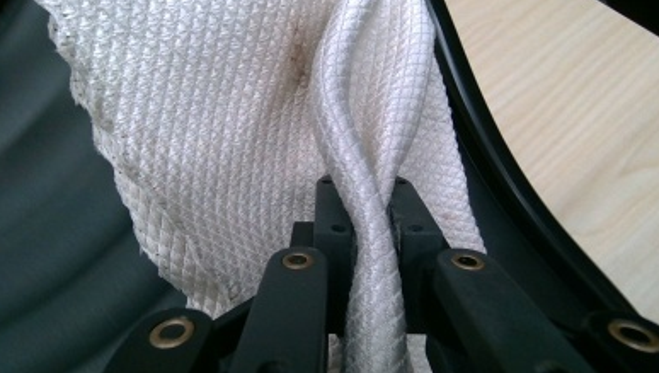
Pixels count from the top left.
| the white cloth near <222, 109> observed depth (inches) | 5.1 |
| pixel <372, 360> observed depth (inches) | 2.8 |
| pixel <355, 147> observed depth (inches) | 3.8 |
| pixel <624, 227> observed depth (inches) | 10.8 |
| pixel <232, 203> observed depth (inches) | 5.3 |
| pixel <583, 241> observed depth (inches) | 10.7 |
